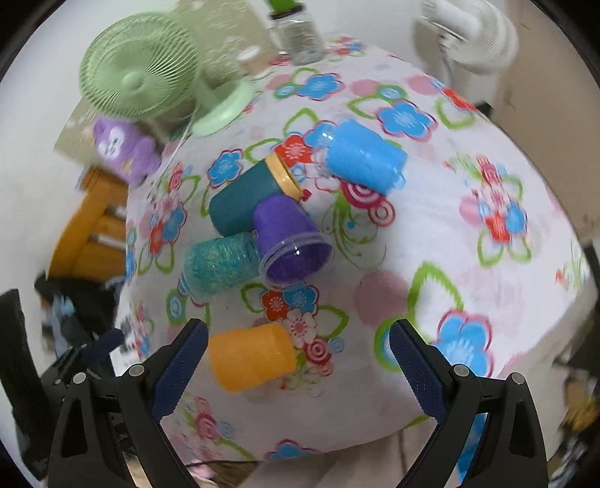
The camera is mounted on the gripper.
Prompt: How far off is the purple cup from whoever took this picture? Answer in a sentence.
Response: The scene depth at the purple cup is 7.6 inches.

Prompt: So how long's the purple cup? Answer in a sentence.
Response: The longest visible dimension of the purple cup is 3.6 inches.

